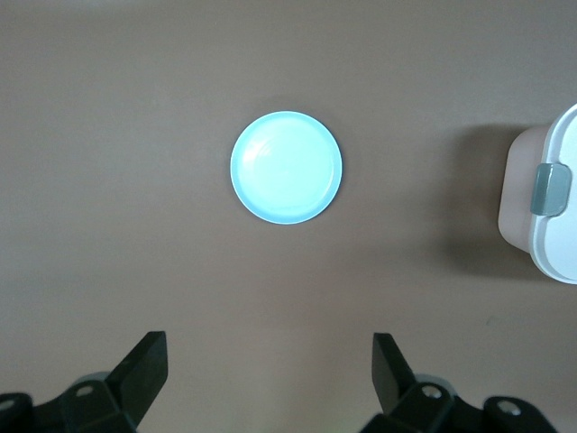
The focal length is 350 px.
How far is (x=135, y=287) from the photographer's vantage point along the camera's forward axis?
2.098ft

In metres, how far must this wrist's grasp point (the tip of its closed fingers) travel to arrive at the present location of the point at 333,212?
0.453

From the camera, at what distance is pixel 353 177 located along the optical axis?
1.944 ft

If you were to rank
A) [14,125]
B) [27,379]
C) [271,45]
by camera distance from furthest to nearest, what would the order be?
1. [27,379]
2. [14,125]
3. [271,45]

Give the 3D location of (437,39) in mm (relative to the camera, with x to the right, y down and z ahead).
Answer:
(234, -290, 554)

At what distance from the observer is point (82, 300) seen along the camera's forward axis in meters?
0.648

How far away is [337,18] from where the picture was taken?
55.7cm

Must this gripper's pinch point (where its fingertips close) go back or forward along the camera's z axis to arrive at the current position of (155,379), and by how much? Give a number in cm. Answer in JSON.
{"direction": "back", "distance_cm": 2.3}

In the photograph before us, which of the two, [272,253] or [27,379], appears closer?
[272,253]

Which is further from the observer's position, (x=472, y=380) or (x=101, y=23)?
(x=472, y=380)

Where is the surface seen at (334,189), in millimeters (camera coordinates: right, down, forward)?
(71, -51, 583)

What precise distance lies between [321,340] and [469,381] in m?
0.281

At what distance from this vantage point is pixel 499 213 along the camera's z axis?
58.8 cm

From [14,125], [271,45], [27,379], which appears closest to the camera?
[271,45]

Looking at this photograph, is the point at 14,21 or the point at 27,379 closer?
the point at 14,21

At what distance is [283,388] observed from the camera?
2.146 feet

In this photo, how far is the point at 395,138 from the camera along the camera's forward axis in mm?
580

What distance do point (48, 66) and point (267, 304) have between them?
557 mm

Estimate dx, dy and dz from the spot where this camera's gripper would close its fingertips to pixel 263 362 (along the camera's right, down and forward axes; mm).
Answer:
(-41, 201, 484)

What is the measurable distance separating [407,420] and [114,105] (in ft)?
2.143

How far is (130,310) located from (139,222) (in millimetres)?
169

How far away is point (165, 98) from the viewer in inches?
23.17

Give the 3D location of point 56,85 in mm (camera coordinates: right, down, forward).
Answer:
(-403, -232, 593)

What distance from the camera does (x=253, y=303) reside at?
633mm

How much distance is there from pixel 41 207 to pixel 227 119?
0.375 m

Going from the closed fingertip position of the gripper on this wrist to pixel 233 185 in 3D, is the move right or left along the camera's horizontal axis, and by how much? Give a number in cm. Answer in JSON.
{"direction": "left", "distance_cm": 8.6}

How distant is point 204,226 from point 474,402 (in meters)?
0.591
